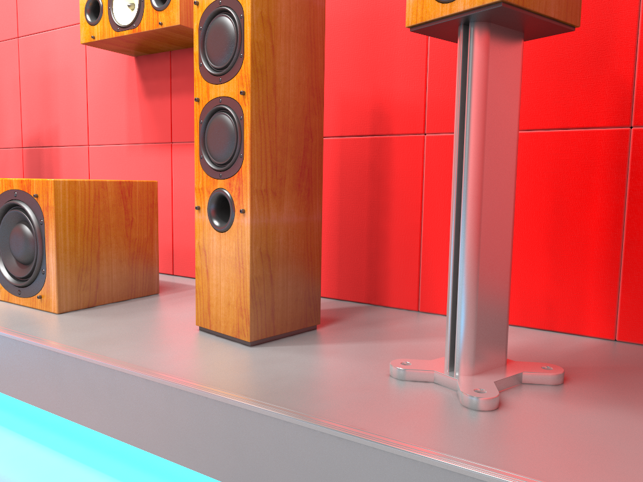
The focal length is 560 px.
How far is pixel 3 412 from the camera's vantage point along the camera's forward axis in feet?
4.78

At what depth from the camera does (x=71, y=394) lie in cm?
117

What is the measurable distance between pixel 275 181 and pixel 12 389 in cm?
79

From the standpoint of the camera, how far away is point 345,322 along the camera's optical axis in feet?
4.79

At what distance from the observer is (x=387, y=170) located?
1.60m

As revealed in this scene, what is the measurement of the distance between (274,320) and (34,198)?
2.51 feet

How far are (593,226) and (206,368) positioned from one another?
950 mm

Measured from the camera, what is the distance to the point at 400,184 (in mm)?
1587

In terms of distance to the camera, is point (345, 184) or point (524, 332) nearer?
point (524, 332)

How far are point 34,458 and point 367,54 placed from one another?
1.33 metres

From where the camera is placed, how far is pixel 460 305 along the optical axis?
0.99 meters

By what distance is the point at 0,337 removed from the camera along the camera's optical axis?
1311 mm

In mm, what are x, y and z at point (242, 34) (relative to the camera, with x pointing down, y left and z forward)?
(-432, 165, 1168)

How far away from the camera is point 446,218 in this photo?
1522mm

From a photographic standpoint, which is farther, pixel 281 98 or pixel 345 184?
pixel 345 184

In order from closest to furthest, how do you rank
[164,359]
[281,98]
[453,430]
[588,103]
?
[453,430] < [164,359] < [281,98] < [588,103]

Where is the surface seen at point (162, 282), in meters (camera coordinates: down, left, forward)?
(0.15, 0.57, 1.99)

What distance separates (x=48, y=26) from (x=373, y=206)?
1.76 m

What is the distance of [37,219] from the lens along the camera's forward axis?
1.50 meters

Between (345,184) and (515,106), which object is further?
(345,184)

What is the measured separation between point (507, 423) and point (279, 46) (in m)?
0.87

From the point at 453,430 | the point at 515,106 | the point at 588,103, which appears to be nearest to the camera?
the point at 453,430

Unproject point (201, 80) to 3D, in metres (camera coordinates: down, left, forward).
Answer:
(-0.37, 0.28, 1.28)
